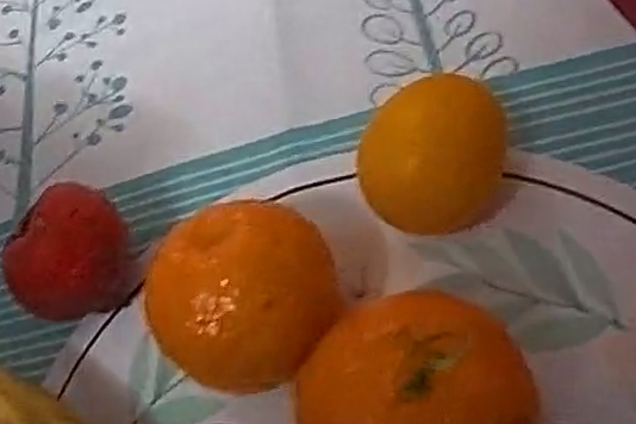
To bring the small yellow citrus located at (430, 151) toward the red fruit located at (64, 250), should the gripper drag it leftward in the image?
yes

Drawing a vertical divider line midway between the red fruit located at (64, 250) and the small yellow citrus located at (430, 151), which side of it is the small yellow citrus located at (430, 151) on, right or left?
right

